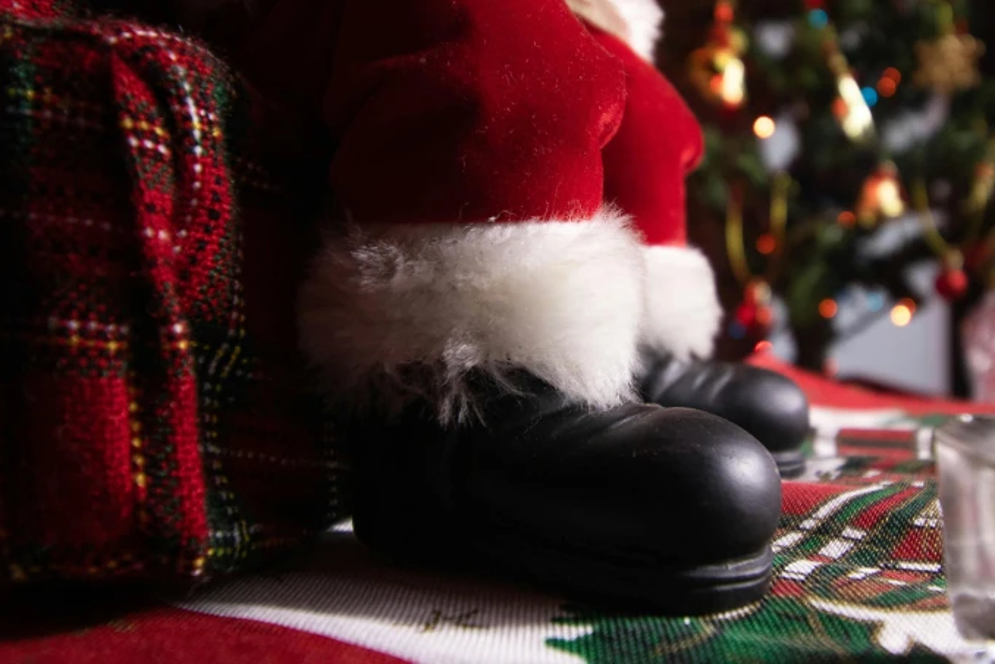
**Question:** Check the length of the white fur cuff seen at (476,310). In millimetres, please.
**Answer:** 66 millimetres.

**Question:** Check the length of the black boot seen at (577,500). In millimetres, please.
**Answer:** 77 millimetres.

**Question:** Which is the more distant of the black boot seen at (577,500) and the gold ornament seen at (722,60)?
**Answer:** The gold ornament.

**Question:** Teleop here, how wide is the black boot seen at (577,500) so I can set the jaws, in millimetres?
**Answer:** 34 millimetres.

